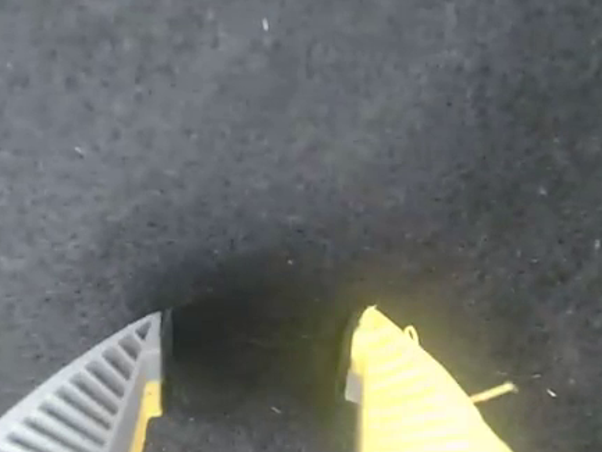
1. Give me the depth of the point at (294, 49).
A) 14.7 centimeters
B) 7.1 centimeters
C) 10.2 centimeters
C
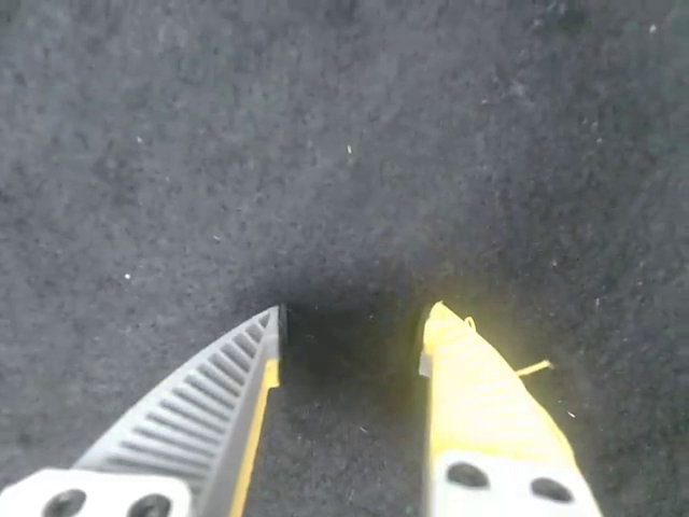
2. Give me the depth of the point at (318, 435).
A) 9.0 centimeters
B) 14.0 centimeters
B
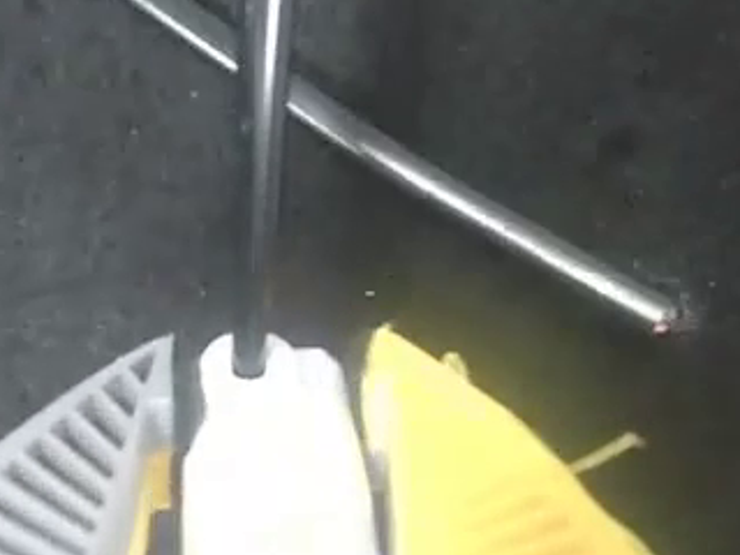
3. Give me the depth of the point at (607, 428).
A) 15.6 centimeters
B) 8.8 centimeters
A
